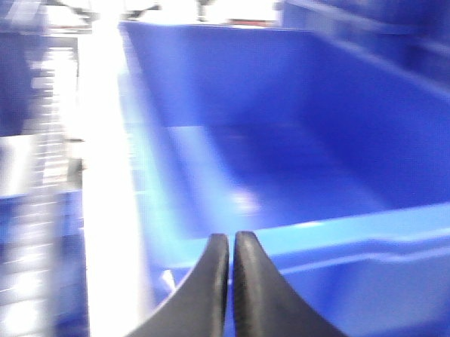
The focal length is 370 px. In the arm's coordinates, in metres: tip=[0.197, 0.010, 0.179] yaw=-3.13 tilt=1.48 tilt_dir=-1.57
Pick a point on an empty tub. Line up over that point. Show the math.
Empty tub: at (363, 225)
Spot straight below the gripper: below the image
Offset right in the image ≈ 0.069 m
Offset up in the image ≈ 0.060 m
Image right, in the arm's axes = (cos(yaw), sin(yaw)) = (cos(-3.13), sin(-3.13)) = (-1.000, -0.012)
Image up, in the arm's axes = (-sin(yaw), cos(yaw)) = (0.012, -1.000)
Move = offset right * image right + offset up * image up = 0.069 * (-1.000, -0.012) + 0.060 * (0.012, -1.000) = (-0.068, -0.061) m
Goal = tip + move = (0.197, 0.010) + (-0.068, -0.061) = (0.129, -0.051) m
Length of the move = sqrt((-0.068)^2 + (-0.061)^2) = 0.091 m
Lined up before the move (within 0.02 m)? 0.091 >= 0.02, so no
